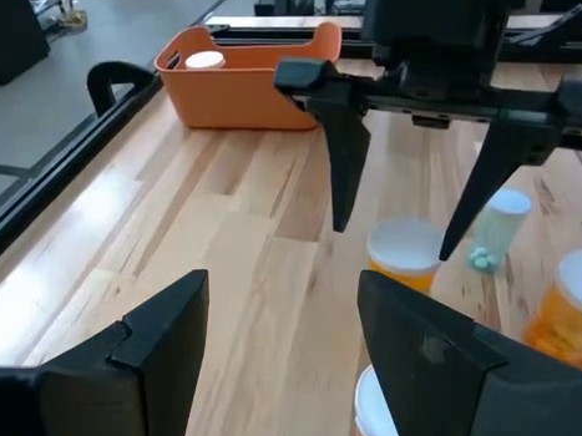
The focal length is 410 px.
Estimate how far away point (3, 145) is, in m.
2.223
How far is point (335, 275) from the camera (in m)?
0.307
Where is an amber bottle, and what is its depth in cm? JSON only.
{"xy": [409, 247], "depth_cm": 23.8}
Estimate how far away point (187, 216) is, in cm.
37.3
